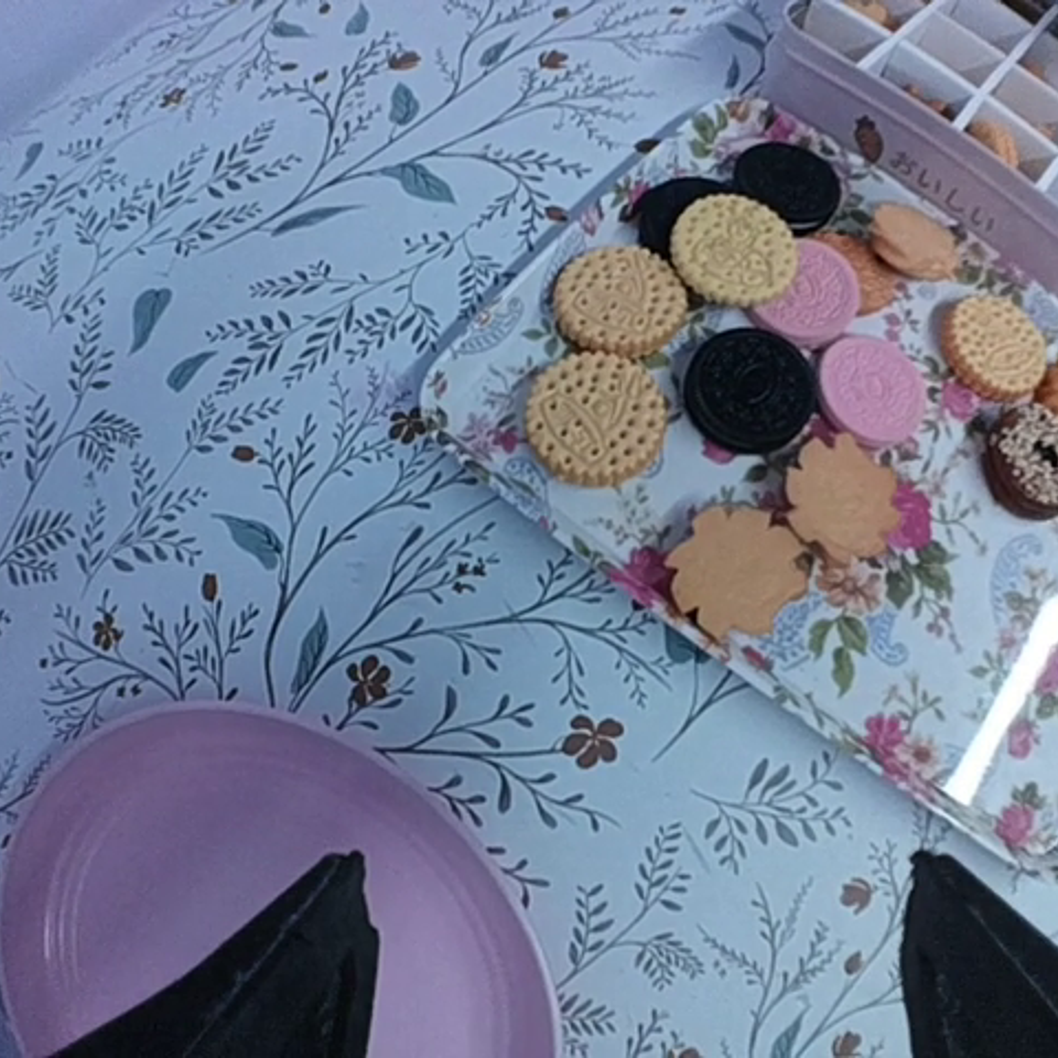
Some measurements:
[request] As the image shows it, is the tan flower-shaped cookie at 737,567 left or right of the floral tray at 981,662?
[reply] Left.
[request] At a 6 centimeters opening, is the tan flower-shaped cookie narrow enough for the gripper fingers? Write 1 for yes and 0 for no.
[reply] 1
